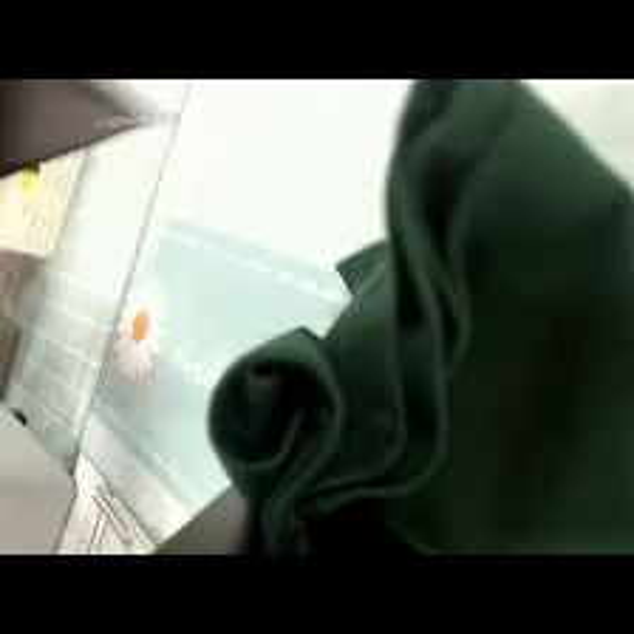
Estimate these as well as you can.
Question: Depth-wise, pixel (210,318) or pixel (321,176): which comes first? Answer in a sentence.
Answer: Of pixel (210,318) and pixel (321,176), the camera is closer to pixel (321,176).

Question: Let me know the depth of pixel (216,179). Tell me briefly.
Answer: By my estimate, pixel (216,179) is 25.2in from the camera.

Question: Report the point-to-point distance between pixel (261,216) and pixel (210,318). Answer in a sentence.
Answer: The direct distance between pixel (261,216) and pixel (210,318) works out to 4.2in.

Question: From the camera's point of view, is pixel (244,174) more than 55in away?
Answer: No

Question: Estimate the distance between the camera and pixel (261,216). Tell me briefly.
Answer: The camera is separated from pixel (261,216) by 22.6in.

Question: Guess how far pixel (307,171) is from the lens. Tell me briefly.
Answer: From the lens, pixel (307,171) is about 21.2in away.

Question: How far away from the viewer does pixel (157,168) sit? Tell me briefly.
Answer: The camera sees pixel (157,168) at a depth of 29.4in.

